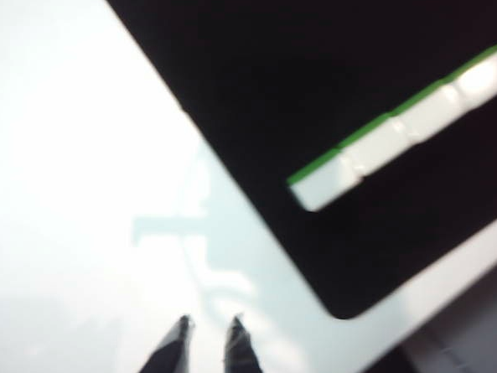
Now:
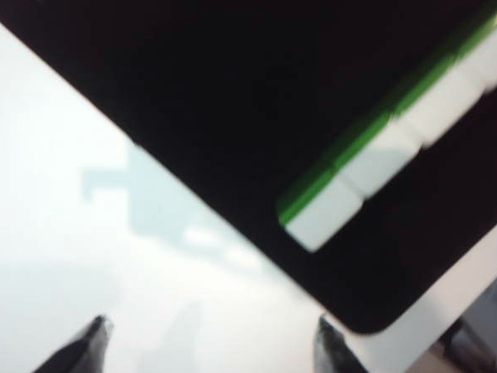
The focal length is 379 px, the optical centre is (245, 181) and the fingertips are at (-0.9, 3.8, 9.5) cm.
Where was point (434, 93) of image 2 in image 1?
[427, 102]
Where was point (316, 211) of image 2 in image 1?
[320, 177]
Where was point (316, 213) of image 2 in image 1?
[320, 179]
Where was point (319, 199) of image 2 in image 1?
[324, 168]
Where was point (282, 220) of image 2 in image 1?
[289, 181]
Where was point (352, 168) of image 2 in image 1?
[354, 150]
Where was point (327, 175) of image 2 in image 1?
[333, 152]
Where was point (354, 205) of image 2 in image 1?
[352, 179]
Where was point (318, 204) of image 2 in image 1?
[322, 172]
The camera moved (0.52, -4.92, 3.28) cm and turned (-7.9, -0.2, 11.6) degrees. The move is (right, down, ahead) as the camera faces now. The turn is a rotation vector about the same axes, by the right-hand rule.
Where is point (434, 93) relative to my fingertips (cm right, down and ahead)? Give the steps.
Same point in image 1: (427, 102)
Lens distortion: small
With the camera's turn undone = (427, 102) rotated by (7.9, 0.2, -11.6) degrees = (411, 8)
Shift in y = 8 - 93 = -85 px
Pixels from centre = 8 - 181 = -173 px
Depth = (focal length * move down - pixels from centre * move ahead) / shift = (379 * (-4.92) - (-173) * 3.28) / (-85) = (-1864.68 - (-567.44)) / (-85) = -1297.24 / (-85) = 15.3 cm
Right of the camera = (x - centre x) * depth / focal length = (434 - 245) * 15.3 / 379 = 7.6 cm
Down from the camera = (y - centre y) * depth / focal length = (93 - 181) * 15.3 / 379 = -3.6 cm
Offset = (right, down, depth) - fingertips = (7.6, -3.6, 15.3) - (-0.9, 3.8, 9.5) = (8.5, -7.4, 5.8) cm
If I closed now, would that point be between the fingertips? no
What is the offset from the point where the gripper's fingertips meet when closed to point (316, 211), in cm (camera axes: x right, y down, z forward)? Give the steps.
Same point in image 1: (320, 177)
Lens distortion: small
With the camera's turn undone = (320, 177) rotated by (7.9, 0.2, -11.6) degrees = (315, 109)
Shift in y = 109 - 211 = -102 px
Pixels from centre = 109 - 181 = -72 px
Depth = (focal length * move down - pixels from centre * move ahead) / shift = (379 * (-4.92) - (-72) * 3.28) / (-102) = (-1864.68 - (-236.16)) / (-102) = -1628.52 / (-102) = 16.0 cm
Right of the camera = (x - centre x) * depth / focal length = (316 - 245) * 16.0 / 379 = 3.0 cm
Down from the camera = (y - centre y) * depth / focal length = (211 - 181) * 16.0 / 379 = 1.3 cm
Offset = (right, down, depth) - fingertips = (3.0, 1.3, 16.0) - (-0.9, 3.8, 9.5) = (3.9, -2.5, 6.5) cm
If I closed now, would that point be between the fingertips? no
